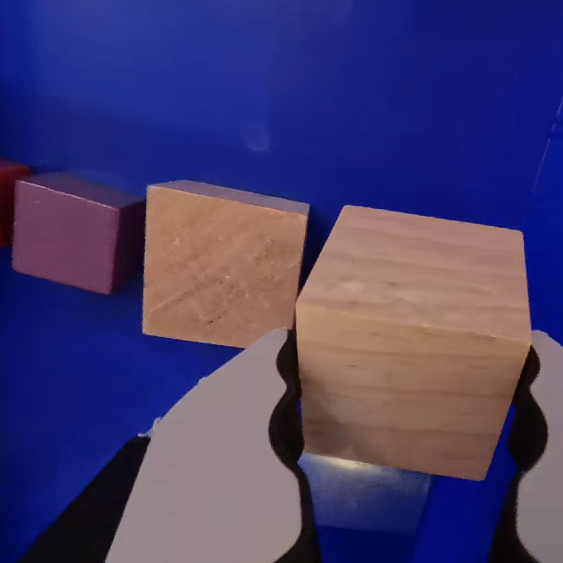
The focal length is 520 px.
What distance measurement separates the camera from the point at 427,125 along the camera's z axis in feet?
0.56

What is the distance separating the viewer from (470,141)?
169 millimetres

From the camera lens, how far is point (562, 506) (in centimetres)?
6.5

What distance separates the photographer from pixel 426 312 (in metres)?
0.11

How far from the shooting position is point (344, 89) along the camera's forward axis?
0.558ft

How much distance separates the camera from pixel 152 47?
17.3 centimetres

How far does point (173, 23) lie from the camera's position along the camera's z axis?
0.17 m
